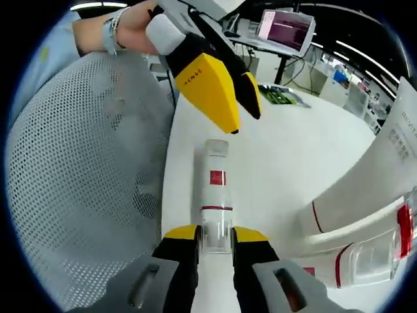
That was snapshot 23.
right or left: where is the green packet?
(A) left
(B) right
B
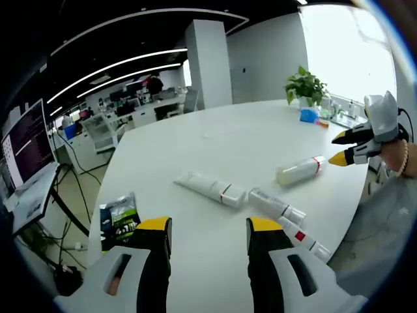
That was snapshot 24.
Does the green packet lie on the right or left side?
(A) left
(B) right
A
